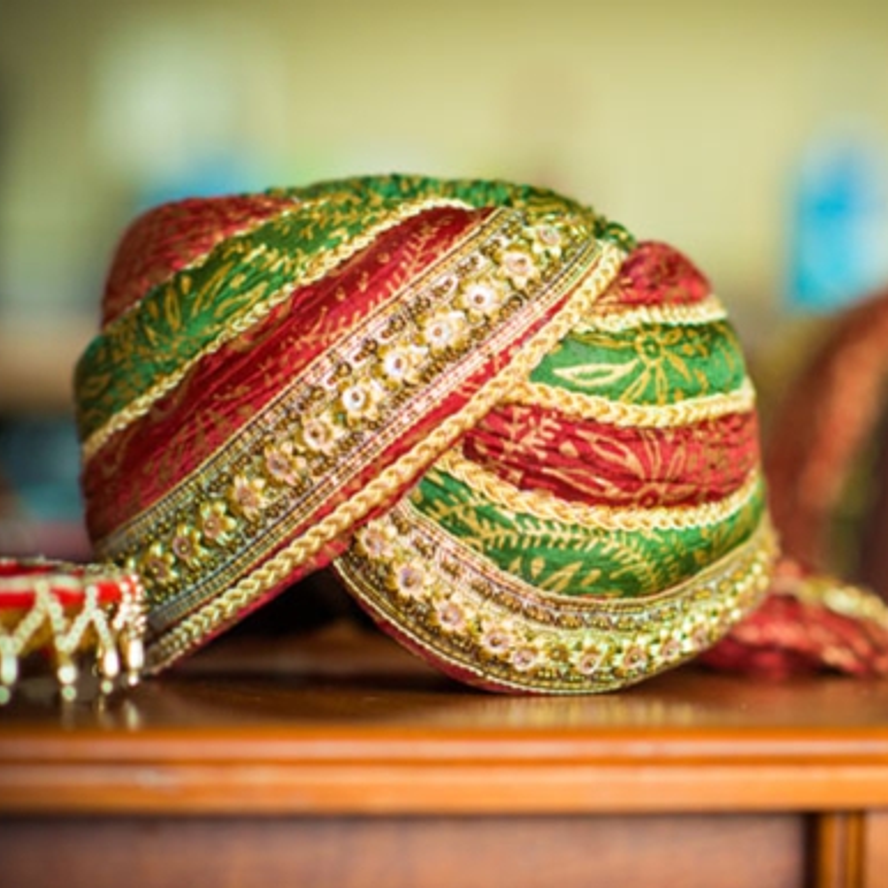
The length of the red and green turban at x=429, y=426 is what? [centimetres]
The true length of the red and green turban at x=429, y=426, not its pixel size, is 25.7 cm.
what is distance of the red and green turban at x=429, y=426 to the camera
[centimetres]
The depth of the red and green turban at x=429, y=426 is 80.8 cm.
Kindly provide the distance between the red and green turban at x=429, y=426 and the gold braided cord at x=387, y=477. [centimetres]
The Euclidean distance from the red and green turban at x=429, y=426 to the gold braided cord at x=387, y=477 measures 2.4 cm.
